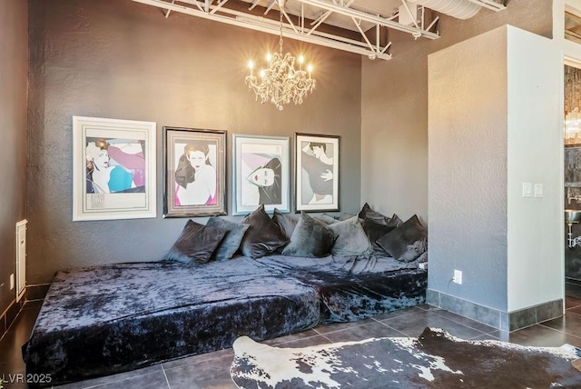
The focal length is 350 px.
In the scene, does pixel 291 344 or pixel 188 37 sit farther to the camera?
pixel 188 37

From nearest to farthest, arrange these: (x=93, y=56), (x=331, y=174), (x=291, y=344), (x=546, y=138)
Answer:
(x=291, y=344)
(x=546, y=138)
(x=93, y=56)
(x=331, y=174)

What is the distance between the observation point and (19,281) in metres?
3.39

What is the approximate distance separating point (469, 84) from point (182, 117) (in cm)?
323

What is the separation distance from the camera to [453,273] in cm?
353

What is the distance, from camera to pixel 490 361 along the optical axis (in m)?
2.49

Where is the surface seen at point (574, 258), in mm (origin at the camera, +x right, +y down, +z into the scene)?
(3707, 836, 4613)

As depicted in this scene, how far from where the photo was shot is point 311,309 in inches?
122

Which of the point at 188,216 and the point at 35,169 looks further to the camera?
the point at 188,216

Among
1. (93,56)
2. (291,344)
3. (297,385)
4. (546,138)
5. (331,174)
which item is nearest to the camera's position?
(297,385)

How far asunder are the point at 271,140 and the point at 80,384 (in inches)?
140

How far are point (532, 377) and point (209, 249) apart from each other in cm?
314

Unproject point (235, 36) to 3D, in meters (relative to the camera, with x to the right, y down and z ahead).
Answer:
(-0.73, -2.10, 4.72)

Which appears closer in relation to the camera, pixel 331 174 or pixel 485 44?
pixel 485 44

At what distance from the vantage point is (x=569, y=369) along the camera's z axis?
93.0 inches

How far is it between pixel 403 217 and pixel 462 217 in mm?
1585

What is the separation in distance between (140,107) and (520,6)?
426 centimetres

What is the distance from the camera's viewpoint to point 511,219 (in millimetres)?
3088

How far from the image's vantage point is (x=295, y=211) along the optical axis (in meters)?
5.19

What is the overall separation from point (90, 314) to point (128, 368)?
1.50ft

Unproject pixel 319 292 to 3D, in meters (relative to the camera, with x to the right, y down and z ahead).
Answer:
(0.26, 0.89, 3.21)

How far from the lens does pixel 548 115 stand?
3.35 meters

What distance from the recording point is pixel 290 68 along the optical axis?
11.5 ft
